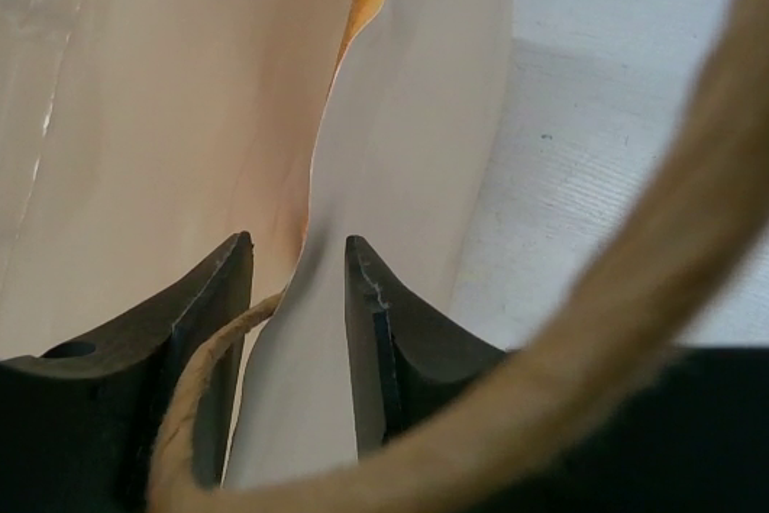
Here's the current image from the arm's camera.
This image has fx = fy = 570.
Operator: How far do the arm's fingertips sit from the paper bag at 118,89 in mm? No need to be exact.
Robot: 116
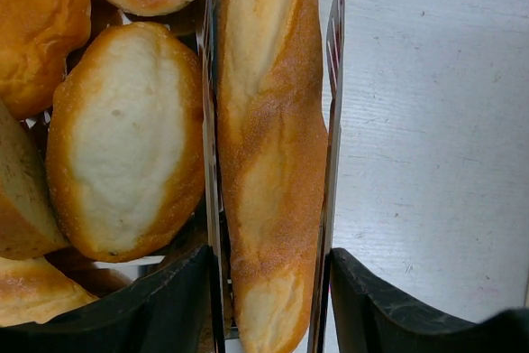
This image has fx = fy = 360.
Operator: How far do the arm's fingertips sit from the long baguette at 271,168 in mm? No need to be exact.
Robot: 65
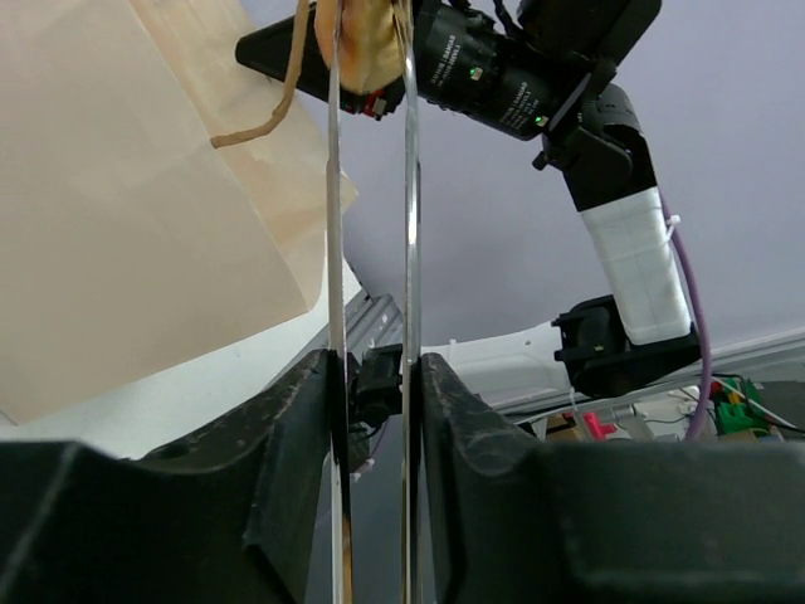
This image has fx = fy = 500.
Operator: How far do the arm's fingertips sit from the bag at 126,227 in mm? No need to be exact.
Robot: 185
